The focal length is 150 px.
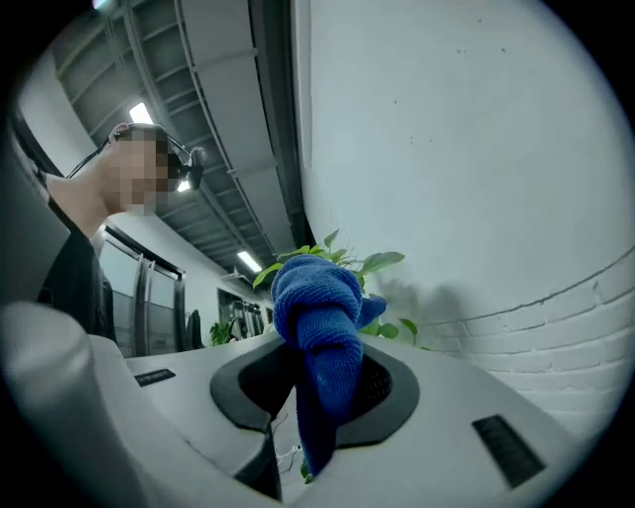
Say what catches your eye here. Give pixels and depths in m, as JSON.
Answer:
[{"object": "blue cloth", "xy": [316, 308], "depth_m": 0.074}]

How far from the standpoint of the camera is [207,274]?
314.2 centimetres

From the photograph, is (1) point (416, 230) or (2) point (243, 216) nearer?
(1) point (416, 230)

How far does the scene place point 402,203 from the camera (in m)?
0.52

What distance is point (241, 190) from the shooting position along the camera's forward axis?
192.5 centimetres

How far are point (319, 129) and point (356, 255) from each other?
1.06 metres

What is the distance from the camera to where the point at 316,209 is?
2041 millimetres

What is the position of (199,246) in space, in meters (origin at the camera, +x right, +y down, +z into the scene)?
(-2.731, -0.172, 2.934)

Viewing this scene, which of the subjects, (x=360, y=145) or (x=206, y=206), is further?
(x=206, y=206)

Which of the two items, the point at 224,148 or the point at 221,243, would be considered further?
the point at 221,243

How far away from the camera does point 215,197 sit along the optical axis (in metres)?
2.14

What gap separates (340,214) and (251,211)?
178.9 centimetres

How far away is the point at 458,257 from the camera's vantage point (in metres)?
0.34

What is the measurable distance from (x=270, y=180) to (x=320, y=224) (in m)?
0.98

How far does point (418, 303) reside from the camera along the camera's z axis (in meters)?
0.56

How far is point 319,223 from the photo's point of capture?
2.02 m

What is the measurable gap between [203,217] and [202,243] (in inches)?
32.45

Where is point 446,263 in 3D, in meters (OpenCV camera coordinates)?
(0.405, 0.030, 0.389)
